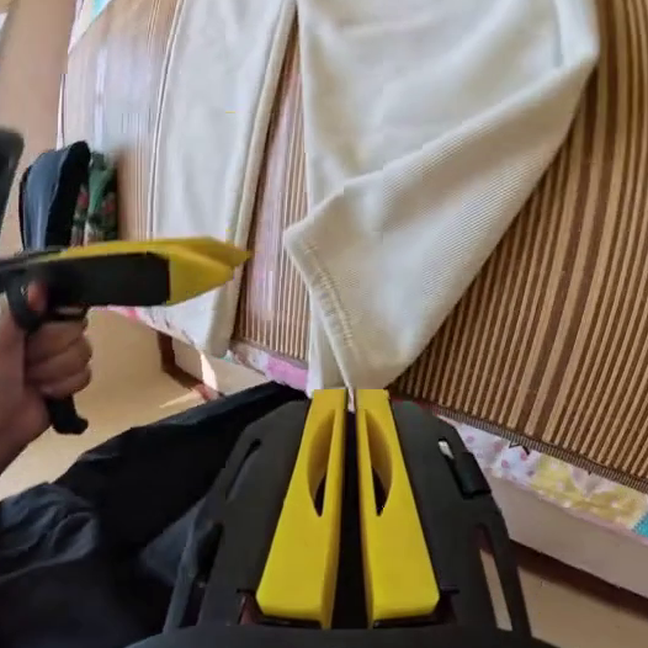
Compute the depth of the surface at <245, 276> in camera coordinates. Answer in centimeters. Looks like 35.7 cm.
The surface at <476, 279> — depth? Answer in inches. It's roughly 8.3 in from the lens.
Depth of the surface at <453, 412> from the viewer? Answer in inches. Its depth is about 9.3 in.
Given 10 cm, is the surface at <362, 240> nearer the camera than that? No.
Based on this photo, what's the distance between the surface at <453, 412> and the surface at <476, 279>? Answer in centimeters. I get 9.7 cm.
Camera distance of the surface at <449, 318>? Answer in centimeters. Around 22.7 cm.
